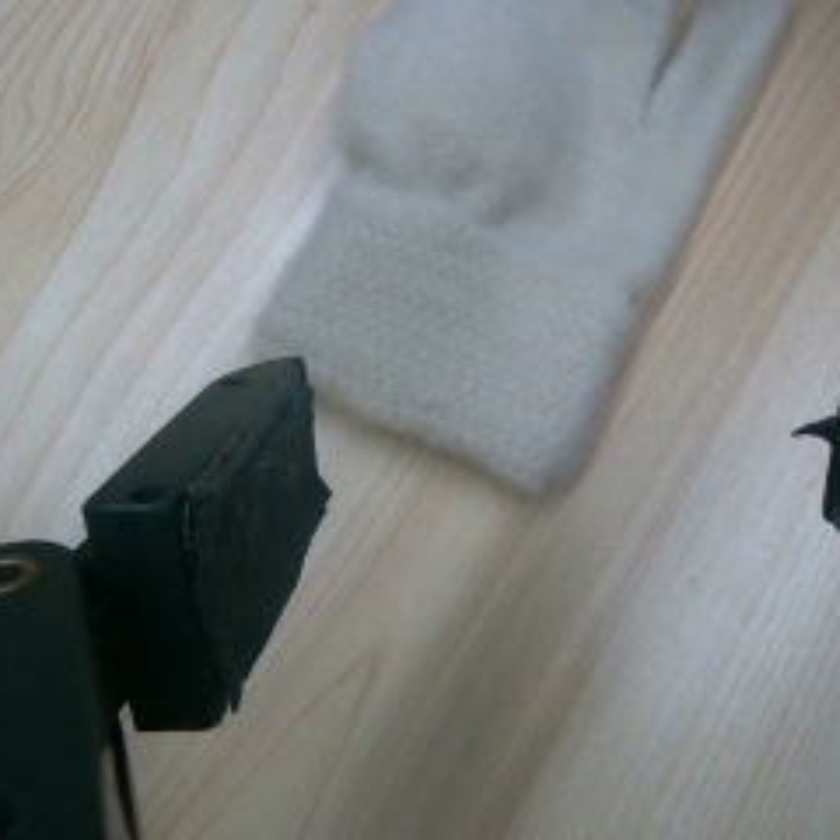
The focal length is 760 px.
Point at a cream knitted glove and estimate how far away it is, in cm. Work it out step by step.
Pixel: (533, 113)
Opposite edges: (336, 98), (673, 255)
Size in pixels = √((673 - 336)² + (255 - 98)²) = 372 px
Physical size ≈ 8.9 cm
Distance = focal length · physical size / size in pixels = 760 · 8.9 / 372 = 18.2 cm
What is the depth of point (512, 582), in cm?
16.6
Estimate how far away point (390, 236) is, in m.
0.172
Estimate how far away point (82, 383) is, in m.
0.170
